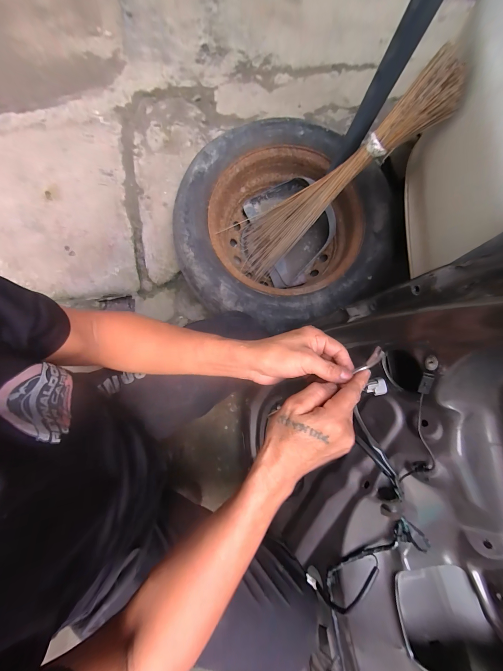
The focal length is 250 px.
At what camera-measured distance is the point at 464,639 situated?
1.085ft

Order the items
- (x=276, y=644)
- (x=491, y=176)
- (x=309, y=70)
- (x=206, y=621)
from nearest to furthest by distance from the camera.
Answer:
(x=206, y=621) < (x=491, y=176) < (x=276, y=644) < (x=309, y=70)

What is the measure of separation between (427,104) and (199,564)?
0.647 meters

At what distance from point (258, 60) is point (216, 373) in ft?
4.190

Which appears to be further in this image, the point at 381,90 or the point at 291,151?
the point at 291,151

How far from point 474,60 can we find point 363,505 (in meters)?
0.628

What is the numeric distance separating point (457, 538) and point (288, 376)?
30.6 centimetres

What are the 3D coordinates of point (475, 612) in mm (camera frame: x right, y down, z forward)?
(300, 371, 329)

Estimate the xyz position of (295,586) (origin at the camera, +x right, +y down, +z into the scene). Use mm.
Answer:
(74, 418, 410)

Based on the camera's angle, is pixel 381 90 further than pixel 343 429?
Yes

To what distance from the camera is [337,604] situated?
35.6 cm

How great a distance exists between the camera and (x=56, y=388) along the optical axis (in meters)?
0.256

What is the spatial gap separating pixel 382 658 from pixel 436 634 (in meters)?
0.083

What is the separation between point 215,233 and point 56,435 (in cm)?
55.4

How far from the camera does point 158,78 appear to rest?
2.868 ft

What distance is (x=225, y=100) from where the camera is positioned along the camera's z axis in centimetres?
91.5

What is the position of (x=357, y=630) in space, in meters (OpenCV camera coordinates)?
(0.148, 0.412, 0.343)

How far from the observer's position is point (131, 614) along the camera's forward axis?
0.255 m

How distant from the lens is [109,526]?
28.9cm

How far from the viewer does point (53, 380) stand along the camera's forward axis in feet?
0.819

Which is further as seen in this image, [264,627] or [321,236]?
[321,236]

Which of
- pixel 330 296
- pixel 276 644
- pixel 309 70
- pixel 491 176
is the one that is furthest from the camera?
pixel 309 70

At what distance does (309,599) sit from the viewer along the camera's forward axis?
1.315ft
